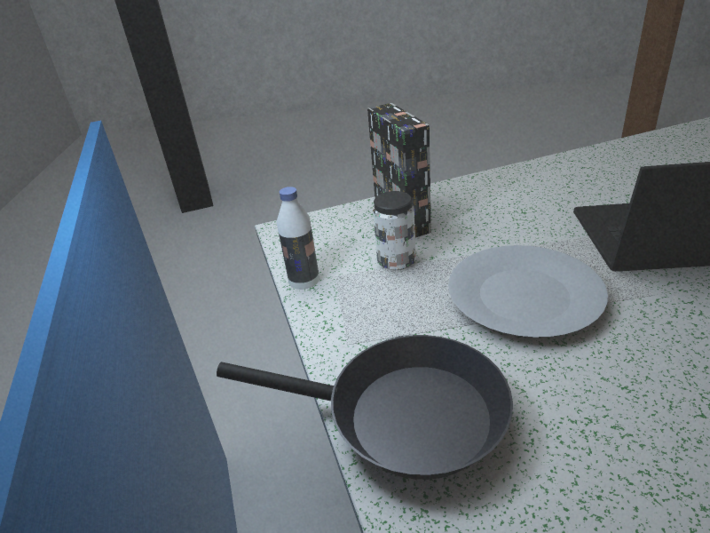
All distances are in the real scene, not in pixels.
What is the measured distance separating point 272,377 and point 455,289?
369 millimetres

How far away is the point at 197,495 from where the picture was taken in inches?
39.57

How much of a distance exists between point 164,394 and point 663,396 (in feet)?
2.602

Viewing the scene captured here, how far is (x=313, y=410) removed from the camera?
5.749 feet

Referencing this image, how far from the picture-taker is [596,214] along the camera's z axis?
1110 millimetres

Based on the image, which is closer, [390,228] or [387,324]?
[387,324]

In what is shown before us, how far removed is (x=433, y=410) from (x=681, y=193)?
52.9cm

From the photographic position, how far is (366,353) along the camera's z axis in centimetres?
79.2

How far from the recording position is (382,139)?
1.089m

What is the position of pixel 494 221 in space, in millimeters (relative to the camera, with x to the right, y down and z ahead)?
(302, -97, 1150)

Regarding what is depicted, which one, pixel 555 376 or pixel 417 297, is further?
pixel 417 297

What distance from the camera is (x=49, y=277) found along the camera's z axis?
0.571 meters

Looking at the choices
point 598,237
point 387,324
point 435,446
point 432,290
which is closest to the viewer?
point 435,446

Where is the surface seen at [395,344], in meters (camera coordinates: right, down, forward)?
(0.061, 0.118, 0.807)

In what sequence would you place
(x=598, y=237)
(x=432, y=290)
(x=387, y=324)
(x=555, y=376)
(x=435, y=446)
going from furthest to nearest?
(x=598, y=237)
(x=432, y=290)
(x=387, y=324)
(x=555, y=376)
(x=435, y=446)

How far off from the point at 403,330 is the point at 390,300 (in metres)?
0.084

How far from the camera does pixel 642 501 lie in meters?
0.608

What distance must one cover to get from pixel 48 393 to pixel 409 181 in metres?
0.753

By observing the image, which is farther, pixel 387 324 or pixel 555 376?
pixel 387 324

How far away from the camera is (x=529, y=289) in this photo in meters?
0.939

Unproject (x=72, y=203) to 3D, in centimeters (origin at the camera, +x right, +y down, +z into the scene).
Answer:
(-38.5, -8.5, 72.4)

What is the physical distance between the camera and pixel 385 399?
76.4cm

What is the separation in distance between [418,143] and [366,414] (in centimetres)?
52.8
